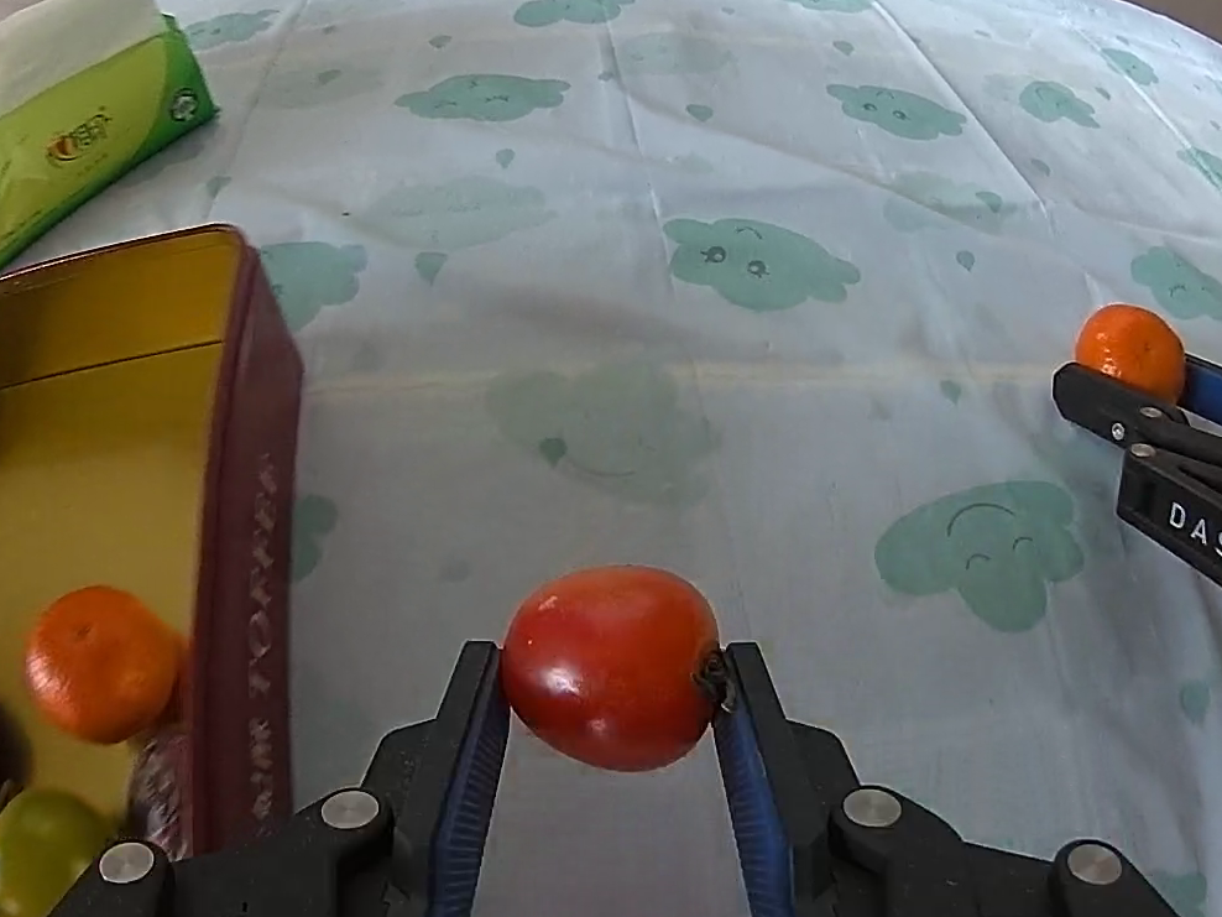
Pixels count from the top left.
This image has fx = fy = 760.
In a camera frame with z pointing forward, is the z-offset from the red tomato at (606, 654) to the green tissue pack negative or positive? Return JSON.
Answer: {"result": "positive"}
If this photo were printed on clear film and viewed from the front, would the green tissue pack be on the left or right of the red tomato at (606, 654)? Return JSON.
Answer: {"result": "left"}
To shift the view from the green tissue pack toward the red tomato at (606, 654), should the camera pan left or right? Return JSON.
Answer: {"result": "right"}
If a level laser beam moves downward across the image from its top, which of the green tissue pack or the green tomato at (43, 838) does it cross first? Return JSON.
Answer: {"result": "the green tissue pack"}
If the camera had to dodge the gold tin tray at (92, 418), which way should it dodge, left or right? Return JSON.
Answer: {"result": "right"}
